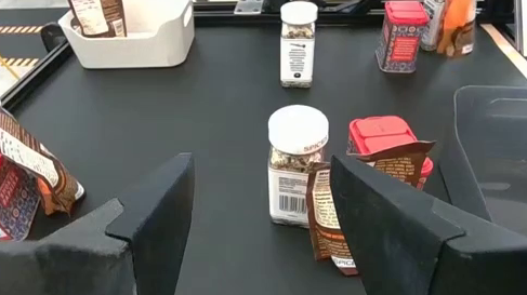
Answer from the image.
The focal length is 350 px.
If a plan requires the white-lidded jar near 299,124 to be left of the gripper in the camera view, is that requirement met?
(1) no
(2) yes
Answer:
1
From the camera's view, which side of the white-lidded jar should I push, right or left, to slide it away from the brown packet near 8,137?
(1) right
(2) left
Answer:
2
